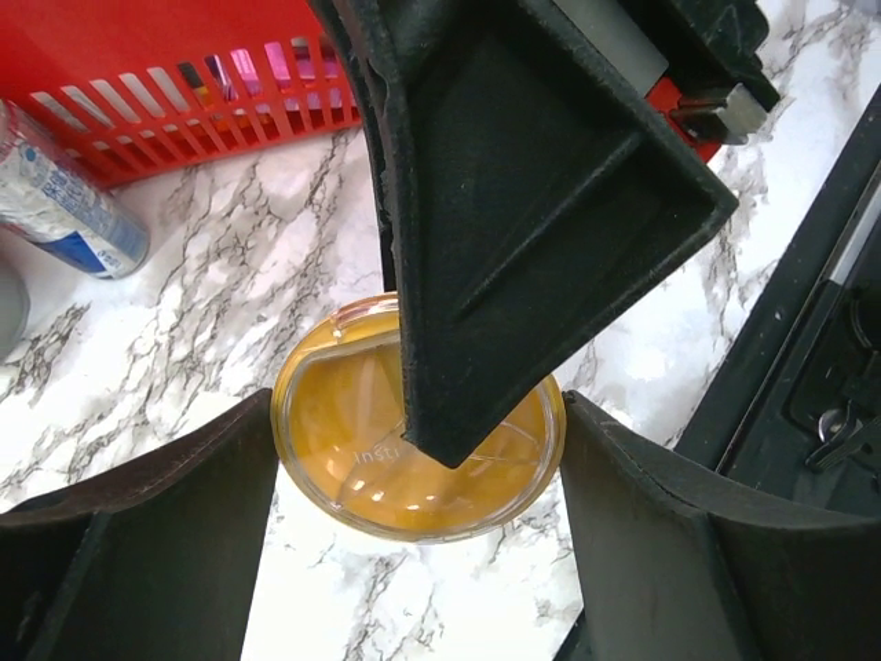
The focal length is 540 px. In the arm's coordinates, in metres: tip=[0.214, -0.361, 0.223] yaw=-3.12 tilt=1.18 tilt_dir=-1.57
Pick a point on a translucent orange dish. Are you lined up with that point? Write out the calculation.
Translucent orange dish: pixel (337, 398)
Spot straight below the gripper: (421, 404)
Error right in the picture ≈ -0.021 m
Error up in the picture ≈ -0.001 m
Picture right, in the arm's axes = (cos(yaw), sin(yaw)) = (cos(-3.12), sin(-3.12)) = (-1.000, -0.022)
Picture up, in the arm's axes = (-sin(yaw), cos(yaw)) = (0.022, -1.000)
Move = error right * picture right + error up * picture up = -0.021 * (-1.000, -0.022) + (-0.001) * (0.022, -1.000) = (0.021, 0.001) m
Target = tip + move = (0.214, -0.361) + (0.021, 0.001) = (0.235, -0.360) m
Length of the move = sqrt(0.021^2 + 0.001^2) = 0.021 m
Lined up (within 0.02 m)? 0.021 >= 0.02, so no
